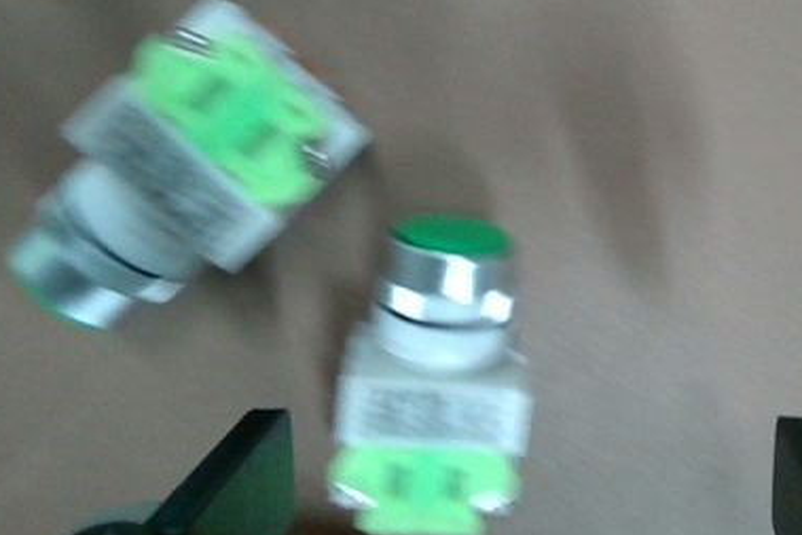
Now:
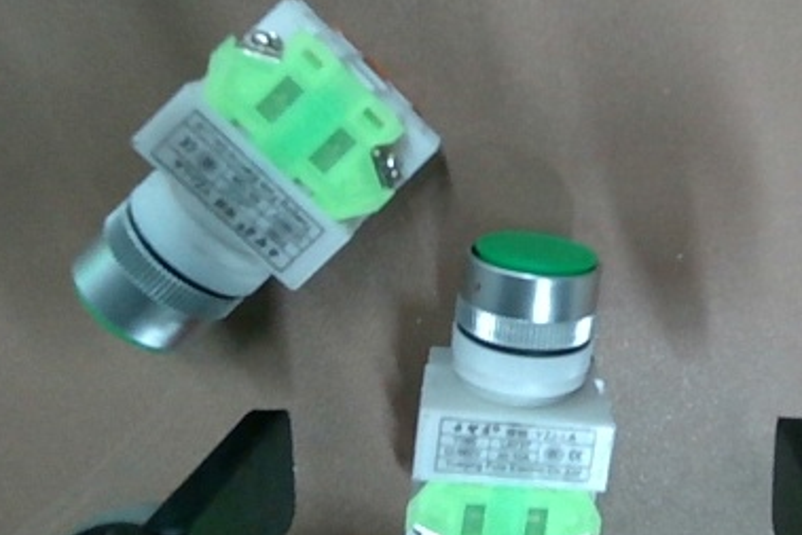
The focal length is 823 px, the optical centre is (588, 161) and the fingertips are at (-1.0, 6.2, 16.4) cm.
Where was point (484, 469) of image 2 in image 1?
[404, 434]
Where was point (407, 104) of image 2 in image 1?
[337, 99]
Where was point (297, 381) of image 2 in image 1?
[230, 354]
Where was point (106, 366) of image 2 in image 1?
[47, 343]
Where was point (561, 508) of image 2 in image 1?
[480, 469]
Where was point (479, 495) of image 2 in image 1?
[400, 458]
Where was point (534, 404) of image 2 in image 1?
[452, 374]
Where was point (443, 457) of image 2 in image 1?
[364, 423]
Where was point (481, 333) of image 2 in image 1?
[401, 308]
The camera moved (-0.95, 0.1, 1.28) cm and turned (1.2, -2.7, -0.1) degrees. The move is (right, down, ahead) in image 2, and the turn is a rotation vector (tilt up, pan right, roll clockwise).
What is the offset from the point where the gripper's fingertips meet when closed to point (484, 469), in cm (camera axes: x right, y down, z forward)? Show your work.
In image 1: (404, 434)
Lens distortion: small
With the camera's turn undone = (404, 434) rotated by (-1.2, 2.7, 0.1) degrees = (443, 450)
Disparity in x = 443 − 484 = -41 px
Pixels from centre = 443 − 588 = -145 px
Depth = (focal length × move right − pixels from centre × move ahead) ÷ disparity = (823 × (-0.95) − (-145) × 1.28) ÷ (-41) = (-781.85 − (-185.6)) ÷ (-41) = -596.25 ÷ (-41) = 14.5 cm
Right of the camera = (x − centre x) × depth ÷ focal length = (484 − 588) × 14.5 ÷ 823 = -1.8 cm
Down from the camera = (y − centre y) × depth ÷ focal length = (469 − 161) × 14.5 ÷ 823 = 5.4 cm
Offset = (right, down, depth) − fingertips = (-1.8, 5.4, 14.5) − (-1.0, 6.2, 16.4) = (-0.8, -0.8, -1.9) cm
Between the fingers? yes
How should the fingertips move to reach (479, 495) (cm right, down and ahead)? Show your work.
In image 1: (400, 458)
Lens distortion: small
With the camera's turn undone = (400, 458) rotated by (-1.2, 2.7, 0.1) degrees = (439, 474)
Disparity in x = 439 − 479 = -40 px
Pixels from centre = 439 − 588 = -149 px
Depth = (focal length × move right − pixels from centre × move ahead) ÷ disparity = (823 × (-0.95) − (-149) × 1.28) ÷ (-40) = (-781.85 − (-190.72)) ÷ (-40) = -591.13 ÷ (-40) = 14.8 cm
Right of the camera = (x − centre x) × depth ÷ focal length = (479 − 588) × 14.8 ÷ 823 = -2.0 cm
Down from the camera = (y − centre y) × depth ÷ focal length = (495 − 161) × 14.8 ÷ 823 = 6.0 cm
Offset = (right, down, depth) − fingertips = (-2.0, 6.0, 14.8) − (-1.0, 6.2, 16.4) = (-1.0, -0.2, -1.6) cm
Between the fingers? yes
